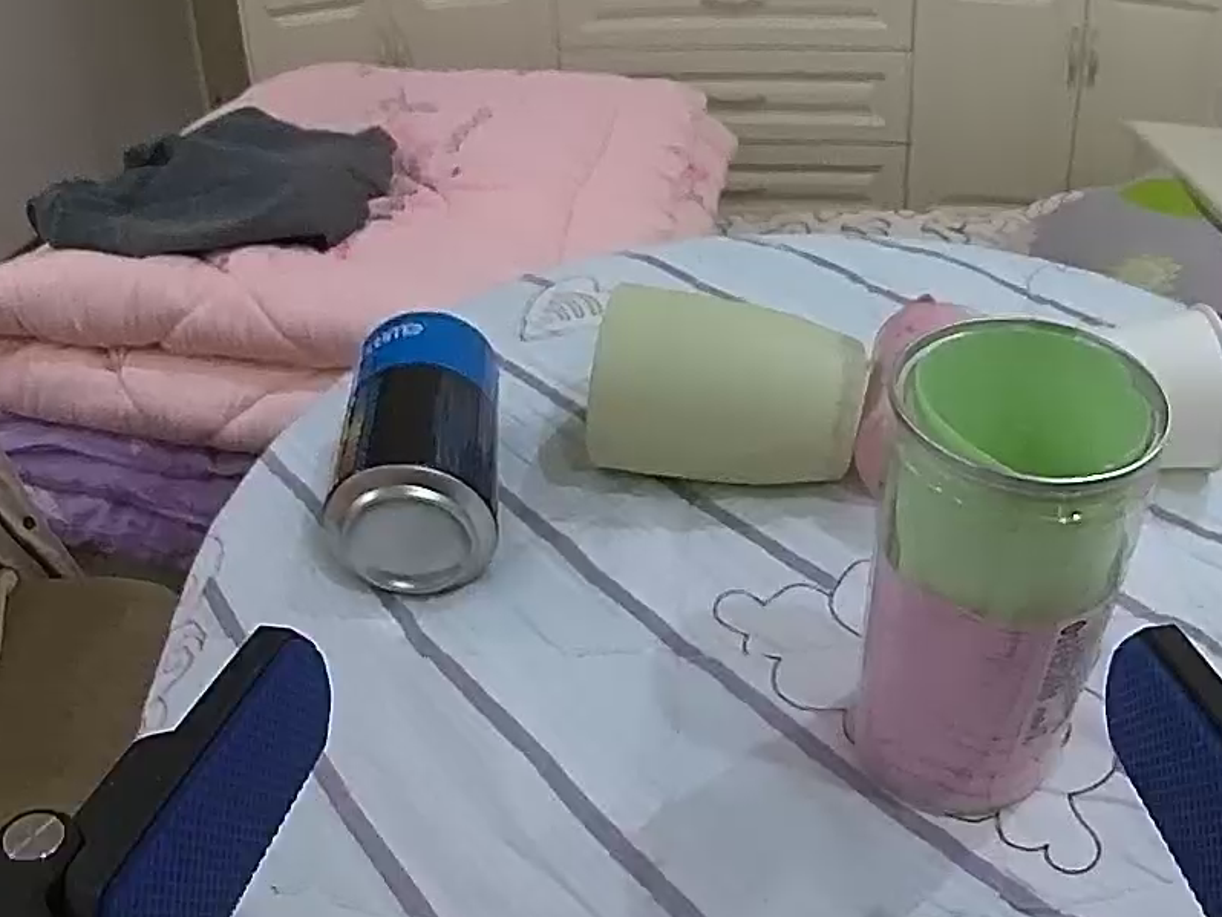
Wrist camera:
<question>The pale green cup seen at column 717, row 385 width?
A. 3.8cm
B. 7.3cm</question>
<answer>B. 7.3cm</answer>
<question>Work out how long the pale green cup seen at column 717, row 385 is.
A. 10.4cm
B. 5.4cm</question>
<answer>A. 10.4cm</answer>
<question>Can you estimate how far the pale green cup seen at column 717, row 385 is from the striped round table seen at column 579, row 887?
A. 10.0cm
B. 19.4cm</question>
<answer>B. 19.4cm</answer>
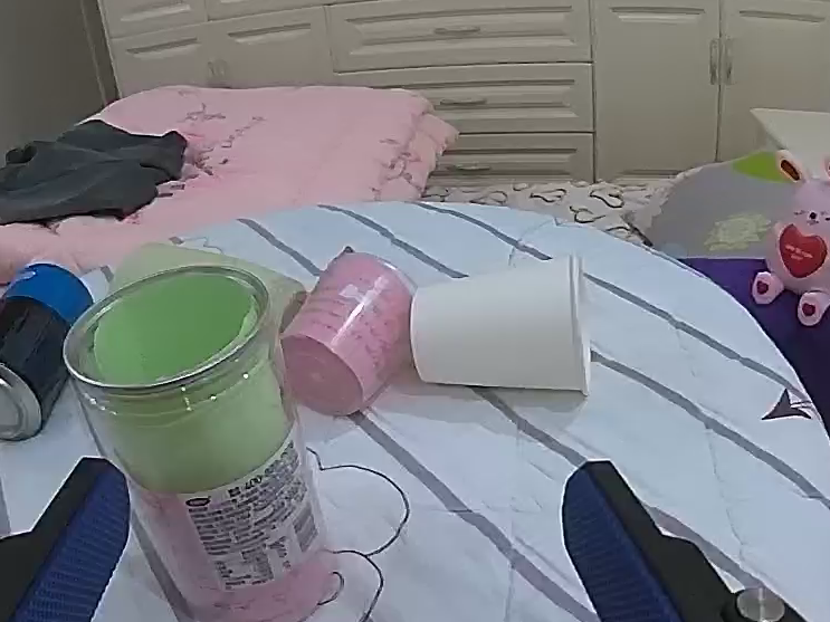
<question>The white paper cup seen at column 501, row 341 width?
A. 2.9cm
B. 5.8cm
C. 1.4cm</question>
<answer>B. 5.8cm</answer>
<question>Can you estimate how far the pink cup seen at column 350, row 342 is from the white paper cup seen at column 501, row 341?
A. 3.6cm
B. 1.8cm
C. 7.4cm</question>
<answer>C. 7.4cm</answer>
